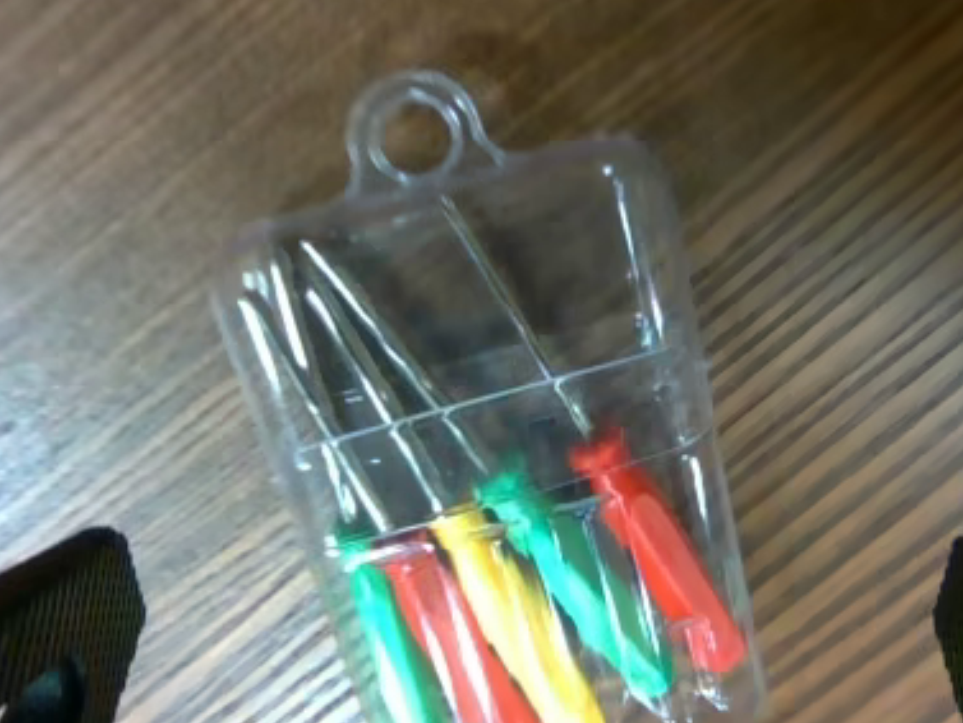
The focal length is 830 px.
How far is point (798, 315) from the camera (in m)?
0.154
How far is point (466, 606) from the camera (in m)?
0.153
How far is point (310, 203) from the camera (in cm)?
13.9
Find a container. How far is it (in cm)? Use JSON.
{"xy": [461, 320], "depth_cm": 14.6}
